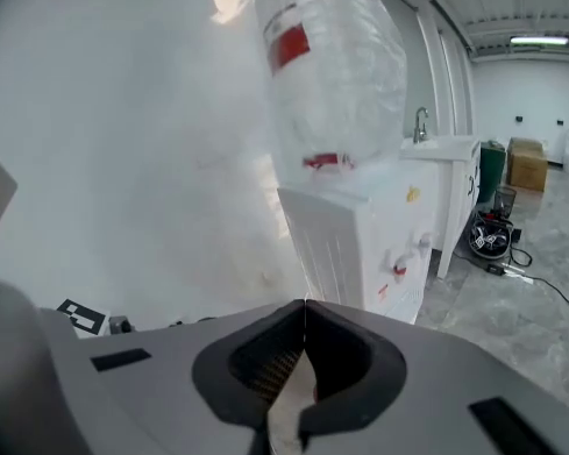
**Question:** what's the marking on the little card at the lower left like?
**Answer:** it's a blocky black and white square pattern, like a printed tag.

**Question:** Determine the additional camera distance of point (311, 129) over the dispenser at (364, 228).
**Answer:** Point (311, 129) is farther by 1.7in.

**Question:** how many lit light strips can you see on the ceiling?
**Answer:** just one

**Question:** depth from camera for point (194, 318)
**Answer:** Approximately 27.8in.

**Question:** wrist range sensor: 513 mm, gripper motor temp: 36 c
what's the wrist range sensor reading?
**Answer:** 513 mm

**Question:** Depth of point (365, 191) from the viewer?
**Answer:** Somewhere near 9.4in.

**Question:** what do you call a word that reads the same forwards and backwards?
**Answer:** a palindrome

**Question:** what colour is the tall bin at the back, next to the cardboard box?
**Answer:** dark green

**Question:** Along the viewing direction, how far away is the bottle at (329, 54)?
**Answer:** It's about 7.4in away.

